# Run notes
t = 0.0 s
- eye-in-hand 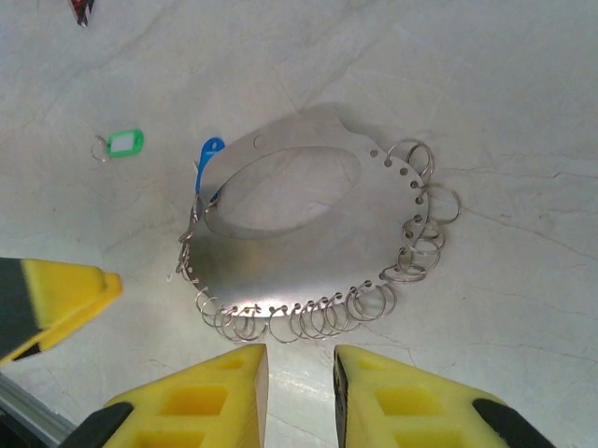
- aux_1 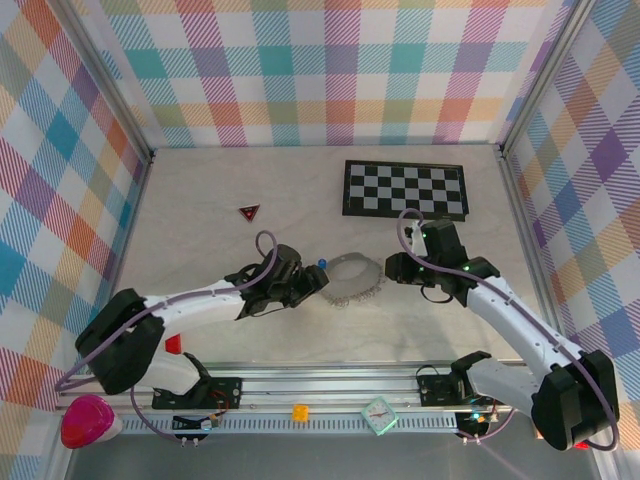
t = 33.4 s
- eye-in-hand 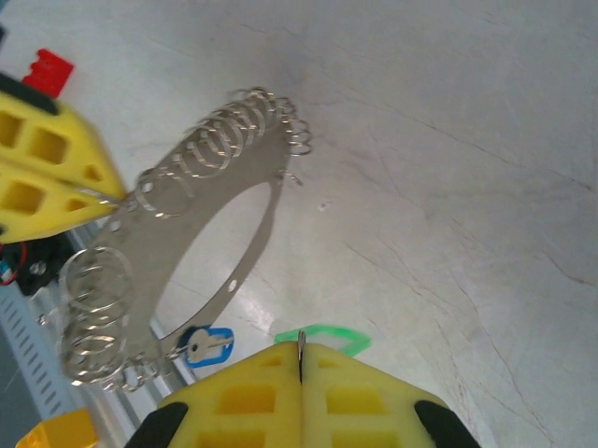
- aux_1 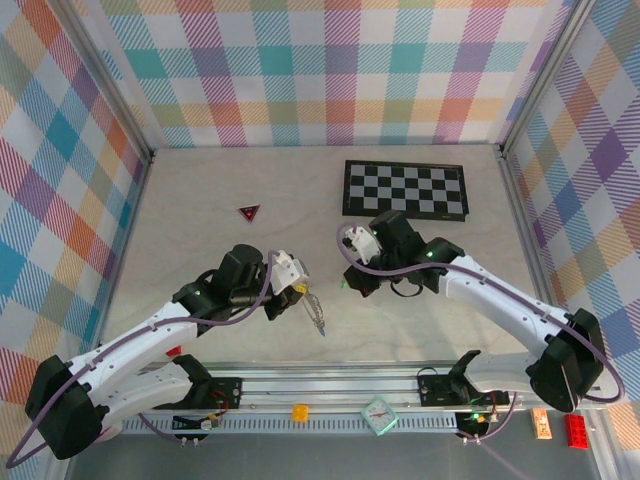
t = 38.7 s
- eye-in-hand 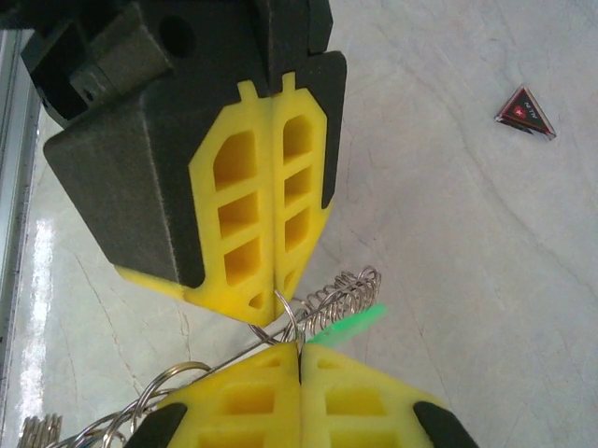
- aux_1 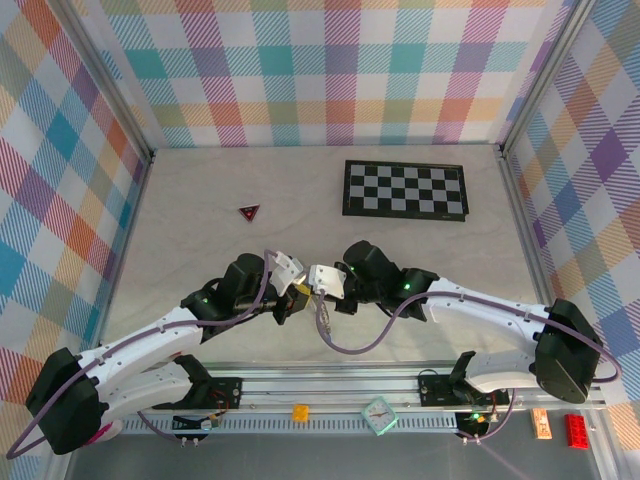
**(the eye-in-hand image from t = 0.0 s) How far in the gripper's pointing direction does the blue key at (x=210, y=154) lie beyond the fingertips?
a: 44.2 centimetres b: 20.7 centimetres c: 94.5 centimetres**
b

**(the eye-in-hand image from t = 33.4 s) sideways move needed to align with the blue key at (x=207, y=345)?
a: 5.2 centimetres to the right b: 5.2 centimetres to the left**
b

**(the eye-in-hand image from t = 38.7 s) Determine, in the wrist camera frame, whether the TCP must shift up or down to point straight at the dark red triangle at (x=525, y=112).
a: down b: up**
b

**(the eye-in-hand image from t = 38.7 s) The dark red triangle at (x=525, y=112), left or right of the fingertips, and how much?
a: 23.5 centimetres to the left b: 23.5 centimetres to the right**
b

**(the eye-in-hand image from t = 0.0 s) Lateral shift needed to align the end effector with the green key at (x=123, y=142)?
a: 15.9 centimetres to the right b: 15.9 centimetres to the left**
b

